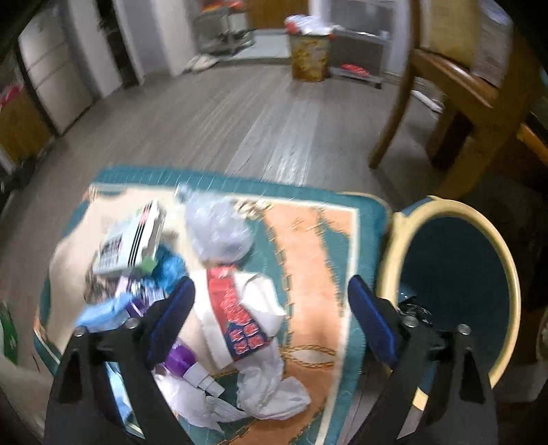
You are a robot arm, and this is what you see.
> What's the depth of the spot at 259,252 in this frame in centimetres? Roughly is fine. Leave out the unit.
22
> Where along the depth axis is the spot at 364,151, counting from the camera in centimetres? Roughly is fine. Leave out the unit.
62
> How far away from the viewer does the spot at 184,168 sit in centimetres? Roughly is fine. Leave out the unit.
63
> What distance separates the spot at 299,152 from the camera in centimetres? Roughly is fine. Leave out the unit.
63
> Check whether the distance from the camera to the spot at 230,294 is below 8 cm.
Nope
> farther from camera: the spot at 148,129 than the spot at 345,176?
Yep
